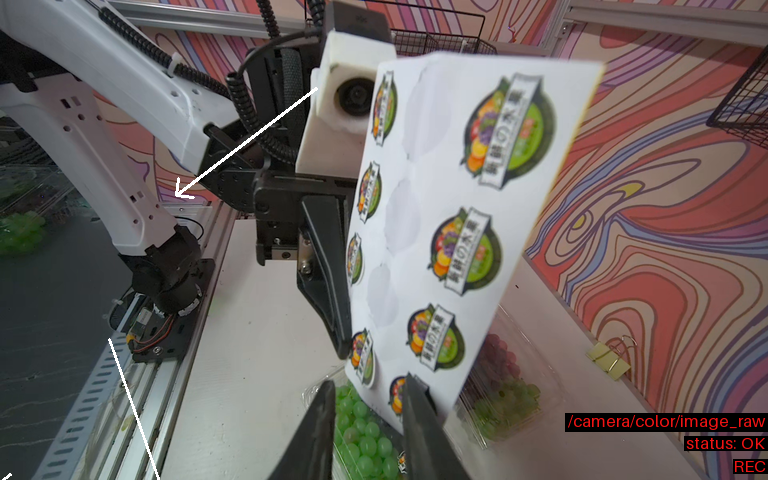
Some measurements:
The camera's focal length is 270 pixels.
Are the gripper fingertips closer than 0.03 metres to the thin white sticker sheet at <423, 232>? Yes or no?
No.
